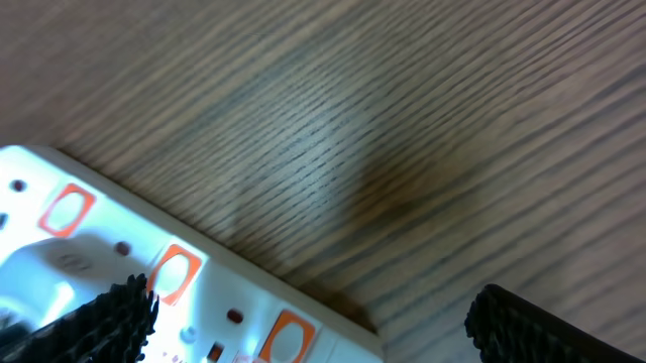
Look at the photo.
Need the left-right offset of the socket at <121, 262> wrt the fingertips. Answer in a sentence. That's 0.082 metres left.
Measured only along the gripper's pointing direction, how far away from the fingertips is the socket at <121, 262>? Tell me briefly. Something like 0.036 metres.
